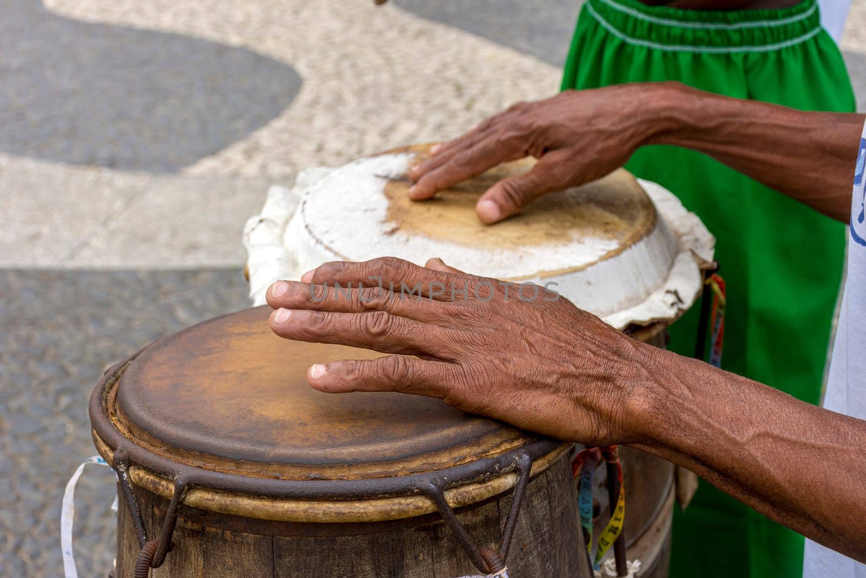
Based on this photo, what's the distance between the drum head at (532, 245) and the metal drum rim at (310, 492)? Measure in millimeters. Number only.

271

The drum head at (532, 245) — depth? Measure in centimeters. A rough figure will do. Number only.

88

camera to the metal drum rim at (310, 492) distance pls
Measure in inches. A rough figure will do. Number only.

27

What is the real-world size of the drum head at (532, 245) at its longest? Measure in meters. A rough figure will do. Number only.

0.32

